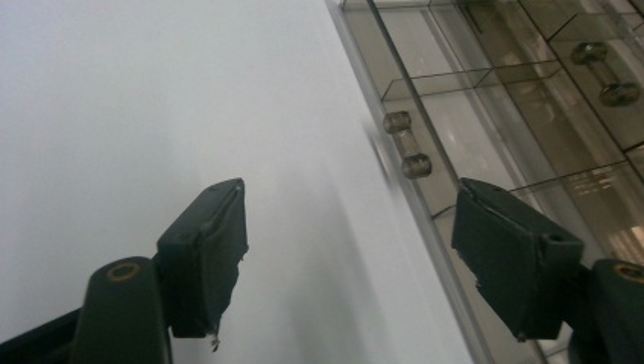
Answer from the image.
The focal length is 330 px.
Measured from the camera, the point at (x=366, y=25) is twenty-one centimetres away.
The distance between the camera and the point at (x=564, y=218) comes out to eighteen centimetres.
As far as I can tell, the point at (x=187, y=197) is fifteen centimetres from the camera.
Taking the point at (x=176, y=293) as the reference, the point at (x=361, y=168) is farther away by ten centimetres.
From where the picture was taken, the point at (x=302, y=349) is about thirteen centimetres away.
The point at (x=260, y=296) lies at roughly fourteen centimetres from the camera.
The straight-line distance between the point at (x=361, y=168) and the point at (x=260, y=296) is eight centimetres.
